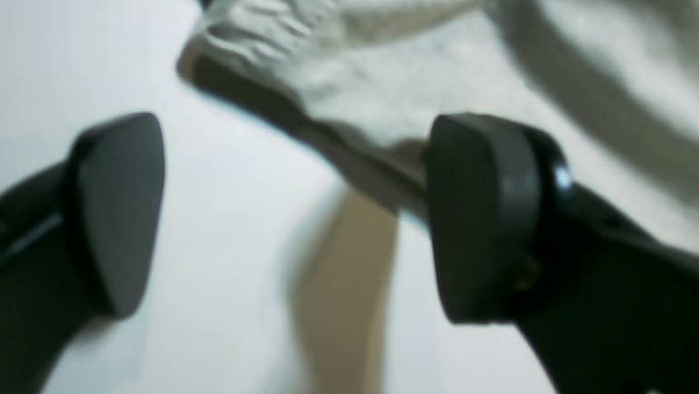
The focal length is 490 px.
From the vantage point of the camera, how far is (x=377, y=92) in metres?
0.137

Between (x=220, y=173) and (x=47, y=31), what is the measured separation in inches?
2.19

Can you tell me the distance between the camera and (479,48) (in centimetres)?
13.7

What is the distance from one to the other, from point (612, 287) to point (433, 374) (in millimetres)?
88

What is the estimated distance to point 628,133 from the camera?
15.0cm

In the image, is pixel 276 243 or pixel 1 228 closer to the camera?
pixel 1 228

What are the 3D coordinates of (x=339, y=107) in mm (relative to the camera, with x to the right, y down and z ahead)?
(-3, -24, 133)

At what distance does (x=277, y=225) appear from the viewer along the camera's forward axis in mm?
134

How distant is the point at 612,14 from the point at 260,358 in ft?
0.444

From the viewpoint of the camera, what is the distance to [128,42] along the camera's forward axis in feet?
0.395

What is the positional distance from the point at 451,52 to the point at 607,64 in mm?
44

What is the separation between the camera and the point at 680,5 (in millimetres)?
143

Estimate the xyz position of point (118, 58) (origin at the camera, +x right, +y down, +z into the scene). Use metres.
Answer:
(-0.059, -0.036, 0.119)

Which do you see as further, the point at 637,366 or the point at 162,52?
the point at 162,52

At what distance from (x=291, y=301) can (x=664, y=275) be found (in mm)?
91

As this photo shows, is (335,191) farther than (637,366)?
Yes

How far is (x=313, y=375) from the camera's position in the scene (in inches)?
5.32

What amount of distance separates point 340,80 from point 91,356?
9.4 cm

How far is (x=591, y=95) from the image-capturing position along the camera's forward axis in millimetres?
145

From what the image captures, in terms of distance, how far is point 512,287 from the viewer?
84mm

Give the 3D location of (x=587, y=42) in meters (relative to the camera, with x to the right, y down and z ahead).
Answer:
(0.064, -0.042, 0.138)
